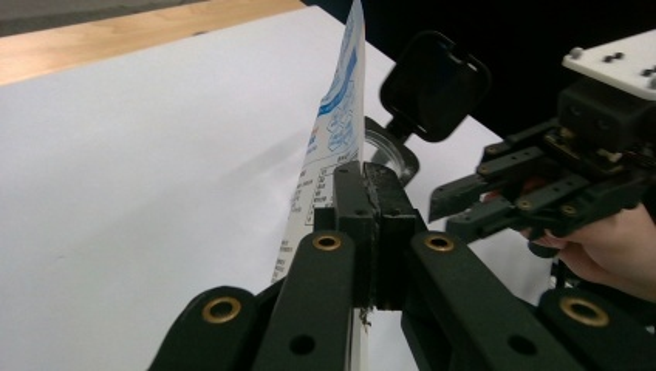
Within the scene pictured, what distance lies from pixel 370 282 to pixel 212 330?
4.2 cm

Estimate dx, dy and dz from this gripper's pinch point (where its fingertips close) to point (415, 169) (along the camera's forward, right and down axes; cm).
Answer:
(16.4, 6.2, -1.5)

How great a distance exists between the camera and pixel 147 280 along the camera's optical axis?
0.229m

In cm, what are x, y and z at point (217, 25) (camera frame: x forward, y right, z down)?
(47.9, -15.9, -23.0)

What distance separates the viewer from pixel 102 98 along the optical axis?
1.008ft

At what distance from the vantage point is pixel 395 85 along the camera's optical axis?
288 mm

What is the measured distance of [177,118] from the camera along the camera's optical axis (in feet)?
1.061

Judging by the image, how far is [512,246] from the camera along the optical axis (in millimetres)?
387

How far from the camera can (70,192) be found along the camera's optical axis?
0.246 metres

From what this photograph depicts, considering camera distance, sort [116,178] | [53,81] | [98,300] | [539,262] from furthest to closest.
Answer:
1. [539,262]
2. [53,81]
3. [116,178]
4. [98,300]

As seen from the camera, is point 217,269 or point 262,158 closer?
point 217,269

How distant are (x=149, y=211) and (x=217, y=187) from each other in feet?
0.186

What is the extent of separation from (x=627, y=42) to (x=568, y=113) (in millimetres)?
48

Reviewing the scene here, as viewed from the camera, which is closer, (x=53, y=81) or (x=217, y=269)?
(x=217, y=269)

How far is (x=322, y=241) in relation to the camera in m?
0.077

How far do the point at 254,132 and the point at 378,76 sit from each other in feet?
0.815

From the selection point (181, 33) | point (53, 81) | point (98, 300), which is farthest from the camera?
point (181, 33)

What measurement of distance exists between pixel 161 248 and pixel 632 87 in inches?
11.80

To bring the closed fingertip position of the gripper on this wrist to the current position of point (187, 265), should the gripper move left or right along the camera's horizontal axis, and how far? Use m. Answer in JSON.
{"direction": "left", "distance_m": 0.112}

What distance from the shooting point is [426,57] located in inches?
10.68

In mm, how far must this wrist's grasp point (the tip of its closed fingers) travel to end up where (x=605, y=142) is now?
172

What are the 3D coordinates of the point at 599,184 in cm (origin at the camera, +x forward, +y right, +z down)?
(19.2, 15.6, -0.1)

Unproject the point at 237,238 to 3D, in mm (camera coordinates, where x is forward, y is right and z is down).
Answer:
(271, -73, 43)

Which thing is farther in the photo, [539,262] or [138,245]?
[539,262]

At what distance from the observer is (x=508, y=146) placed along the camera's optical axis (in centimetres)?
23.4

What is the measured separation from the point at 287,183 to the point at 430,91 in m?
0.153

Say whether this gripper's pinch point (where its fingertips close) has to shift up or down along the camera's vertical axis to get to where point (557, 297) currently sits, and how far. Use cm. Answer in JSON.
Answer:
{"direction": "down", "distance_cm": 1.8}
